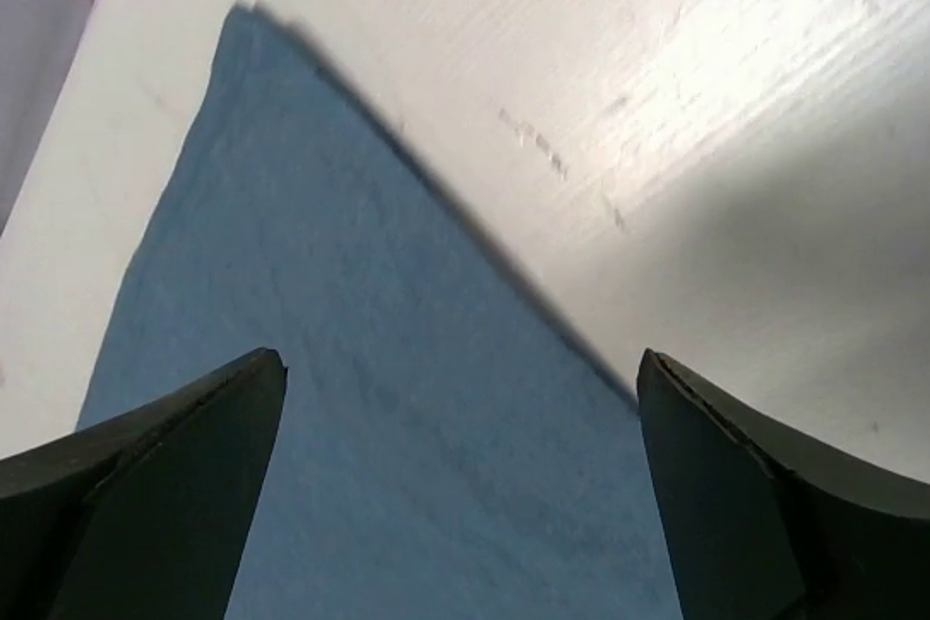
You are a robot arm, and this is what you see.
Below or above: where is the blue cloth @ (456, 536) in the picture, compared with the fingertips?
below
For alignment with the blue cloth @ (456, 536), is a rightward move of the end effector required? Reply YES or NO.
NO
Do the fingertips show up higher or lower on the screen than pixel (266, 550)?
higher
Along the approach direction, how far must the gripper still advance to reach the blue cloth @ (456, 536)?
37 millimetres
